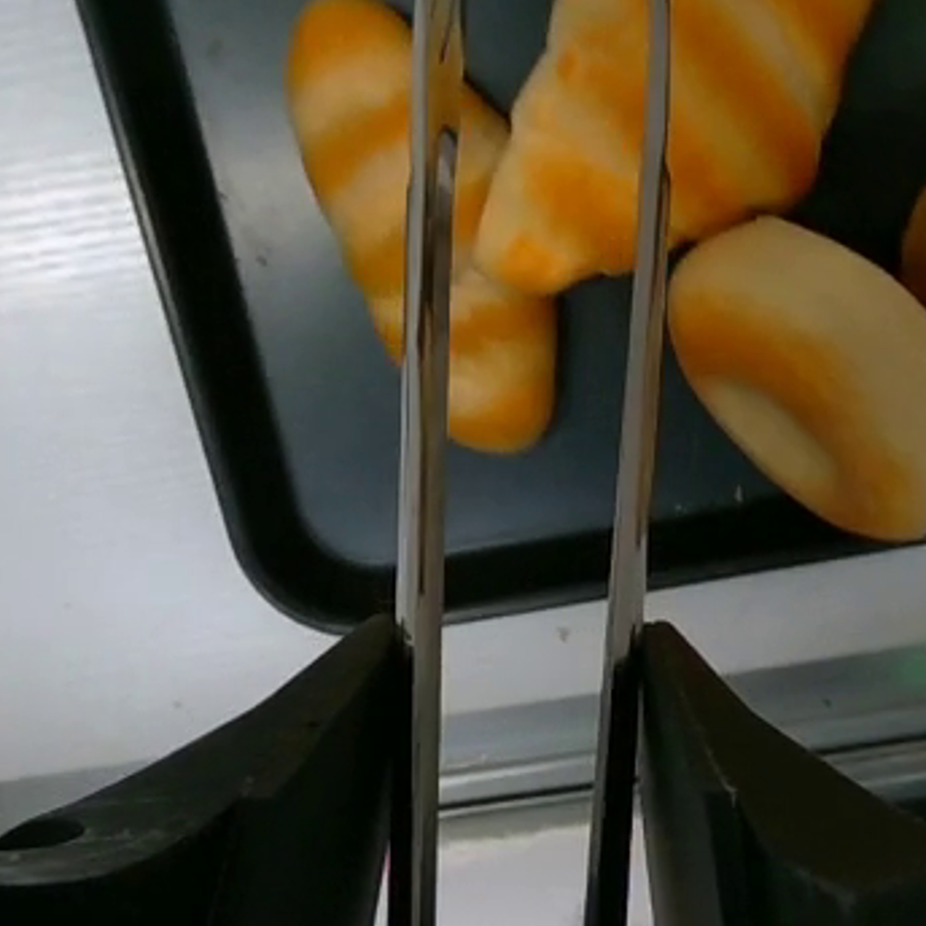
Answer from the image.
> For the pale round bun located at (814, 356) to come in line with the fixed gripper, does it have to move right?
Options: Yes | No
No
> Does a forward move of 0.2 m leave the gripper's fingertips short of the pale round bun?
Options: No | Yes
No
